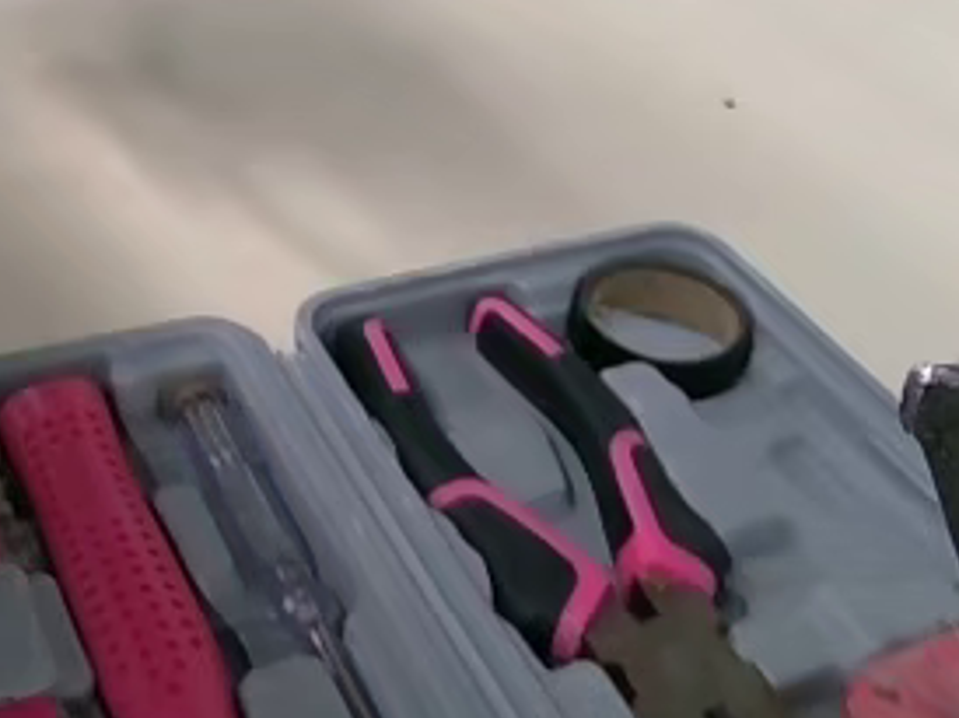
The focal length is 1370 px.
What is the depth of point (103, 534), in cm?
26.5
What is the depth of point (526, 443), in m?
0.294
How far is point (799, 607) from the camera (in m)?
0.262
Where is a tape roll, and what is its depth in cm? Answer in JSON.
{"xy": [631, 306], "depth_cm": 33.3}
